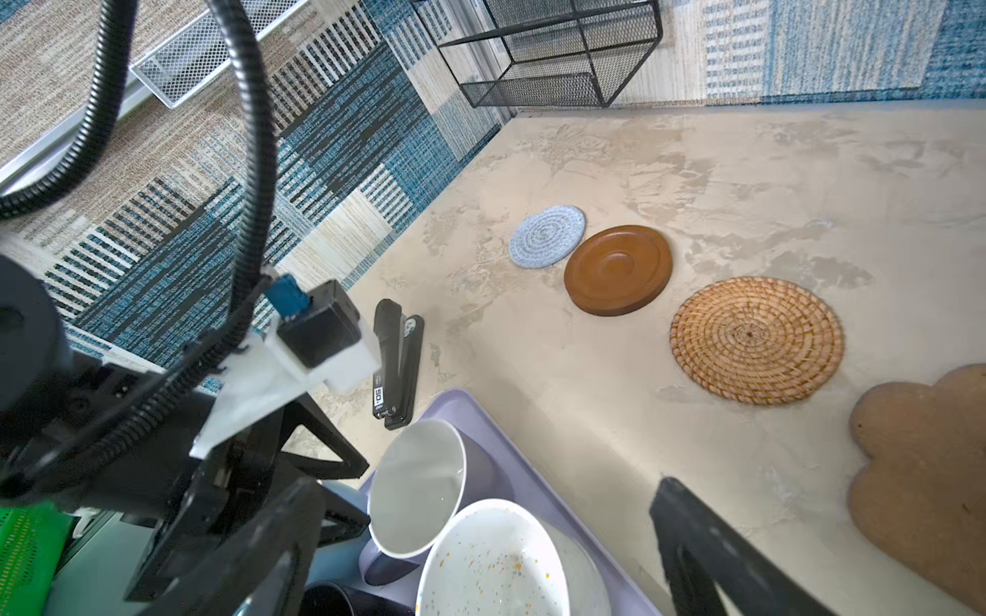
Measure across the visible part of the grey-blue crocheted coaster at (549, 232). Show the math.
Real span ≈ 10.5 cm
Opposite edges: (509, 253), (585, 220)
Span in the image = √((585 − 509)² + (253 − 220)²) = 83 px
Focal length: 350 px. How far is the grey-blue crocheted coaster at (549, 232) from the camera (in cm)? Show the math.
Distance = focal length × real span / span in the image = 350 × 10.5 / 83 = 44.3 cm
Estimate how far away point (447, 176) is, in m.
0.800
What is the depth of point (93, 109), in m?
0.126
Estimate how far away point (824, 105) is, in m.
0.373
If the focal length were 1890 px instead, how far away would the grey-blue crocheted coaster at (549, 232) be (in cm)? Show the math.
Distance = focal length × real span / span in the image = 1890 × 10.5 / 83 = 239.1 cm
